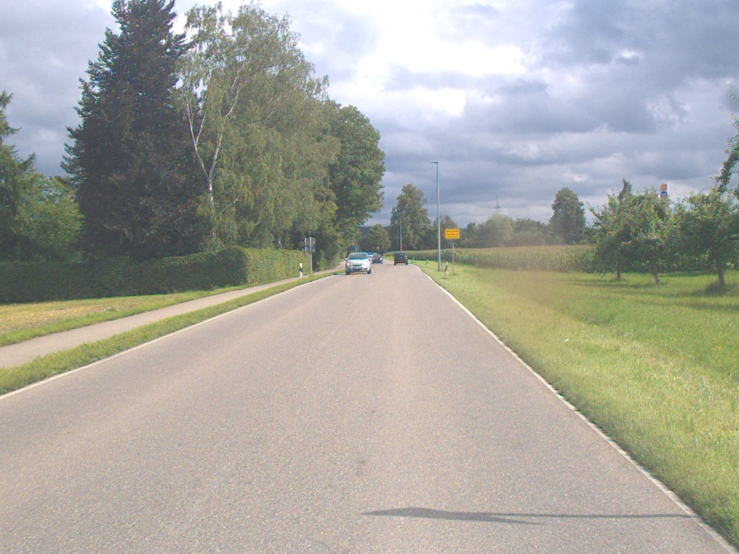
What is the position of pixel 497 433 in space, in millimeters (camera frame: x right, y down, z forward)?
(1087, 1267, 7872)

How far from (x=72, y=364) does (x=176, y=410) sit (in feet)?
15.4

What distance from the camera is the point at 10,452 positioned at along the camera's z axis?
7460mm

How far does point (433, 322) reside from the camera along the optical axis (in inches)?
777

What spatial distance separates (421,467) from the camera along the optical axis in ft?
21.6

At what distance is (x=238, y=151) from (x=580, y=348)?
181 ft

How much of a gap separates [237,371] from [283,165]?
6422cm

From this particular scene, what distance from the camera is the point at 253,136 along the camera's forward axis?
2655 inches

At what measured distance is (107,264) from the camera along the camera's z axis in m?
63.9

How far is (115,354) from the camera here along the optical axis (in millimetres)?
15158

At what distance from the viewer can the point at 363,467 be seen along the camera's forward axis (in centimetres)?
674

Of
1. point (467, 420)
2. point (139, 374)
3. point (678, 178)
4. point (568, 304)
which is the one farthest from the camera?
point (568, 304)

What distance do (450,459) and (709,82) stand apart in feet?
10.3

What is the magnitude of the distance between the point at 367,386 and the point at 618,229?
42433 mm

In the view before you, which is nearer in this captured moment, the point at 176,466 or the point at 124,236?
the point at 176,466

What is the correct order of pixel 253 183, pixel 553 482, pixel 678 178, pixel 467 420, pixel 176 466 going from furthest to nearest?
pixel 253 183 > pixel 467 420 > pixel 176 466 > pixel 553 482 > pixel 678 178

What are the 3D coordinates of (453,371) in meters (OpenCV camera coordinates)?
(1.07, 1.15, 11.84)

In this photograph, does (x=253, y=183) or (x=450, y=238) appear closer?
(x=450, y=238)

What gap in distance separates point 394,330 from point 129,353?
16.7 ft

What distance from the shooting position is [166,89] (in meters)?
64.6

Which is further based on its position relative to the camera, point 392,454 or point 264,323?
point 264,323

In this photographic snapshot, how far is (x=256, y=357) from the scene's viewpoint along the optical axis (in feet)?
45.0

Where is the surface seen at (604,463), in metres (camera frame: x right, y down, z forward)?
(1.68, 1.28, 6.60)
